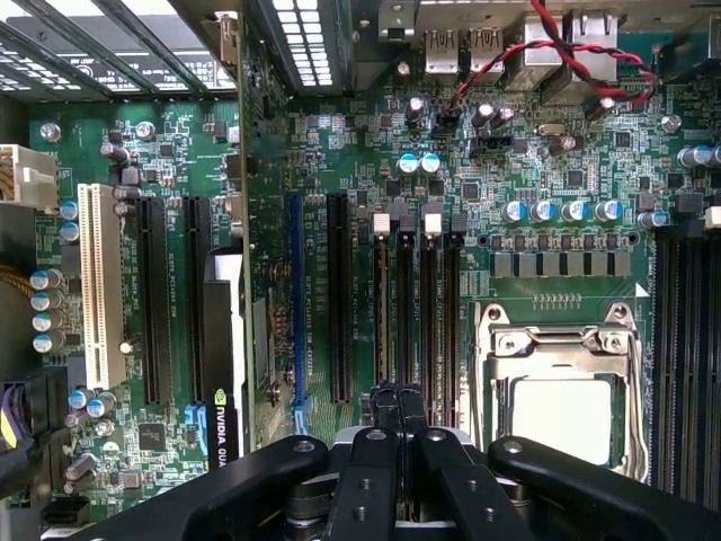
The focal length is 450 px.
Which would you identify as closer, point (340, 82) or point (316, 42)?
point (316, 42)

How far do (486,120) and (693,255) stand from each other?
0.109 metres

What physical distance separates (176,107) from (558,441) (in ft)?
0.732

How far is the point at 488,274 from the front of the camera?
19.7 cm

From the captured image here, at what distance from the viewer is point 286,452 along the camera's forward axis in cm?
10.1

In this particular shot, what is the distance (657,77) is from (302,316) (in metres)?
0.187

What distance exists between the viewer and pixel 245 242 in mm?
123

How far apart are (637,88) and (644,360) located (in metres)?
0.121

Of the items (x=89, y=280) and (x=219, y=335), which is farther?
(x=89, y=280)

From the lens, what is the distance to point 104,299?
7.23 inches

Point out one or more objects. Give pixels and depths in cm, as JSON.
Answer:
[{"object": "graphics card", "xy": [227, 384], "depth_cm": 12.8}, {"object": "silver CPU socket", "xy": [563, 389], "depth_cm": 19.3}]

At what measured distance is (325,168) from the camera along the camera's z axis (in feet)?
0.640

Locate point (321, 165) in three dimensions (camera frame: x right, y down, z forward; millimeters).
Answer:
(-17, -49, 195)

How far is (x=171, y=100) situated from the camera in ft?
0.637

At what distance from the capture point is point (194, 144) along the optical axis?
19.4 centimetres

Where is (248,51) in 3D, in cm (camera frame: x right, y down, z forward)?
(-3.2, -6.4, 12.7)

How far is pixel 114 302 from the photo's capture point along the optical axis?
19.0 centimetres
